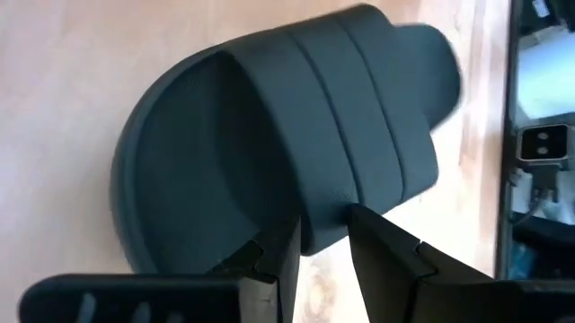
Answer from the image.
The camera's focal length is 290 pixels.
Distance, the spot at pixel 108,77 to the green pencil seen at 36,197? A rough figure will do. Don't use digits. no green pencil in this image
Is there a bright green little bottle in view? nope
